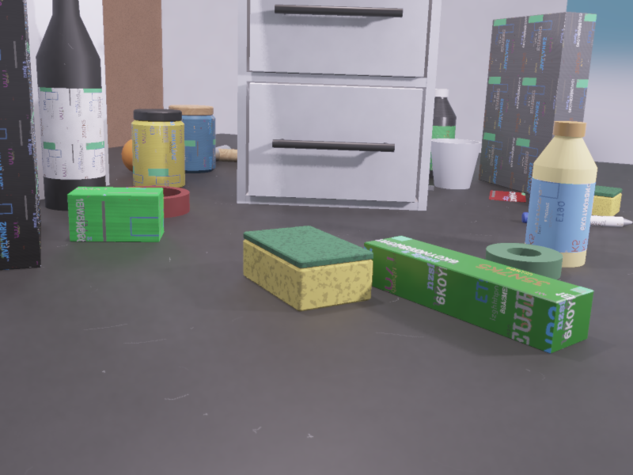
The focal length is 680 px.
At what distance from the camera does the sponge at [308, 267] appear?
A: 511 mm
B: 146 mm
C: 337 mm
D: 222 mm
A

When you look at this picture and think about how far things are from the camera, which would you say is nearer, the cup at [453, 162] or the box at [115, 214]?
A: the cup
B: the box
B

Tell me the distance between the box at [115, 214] and the sponge at [308, 267].
A: 278 mm
B: 950 mm
C: 150 mm
D: 514 mm
A

Pick the nearer of the surface at [143, 320] and the surface at [562, 153].
A: the surface at [562, 153]
B: the surface at [143, 320]
B

Give me the depth of the surface at [548, 206].
A: 1027 mm
B: 660 mm
B

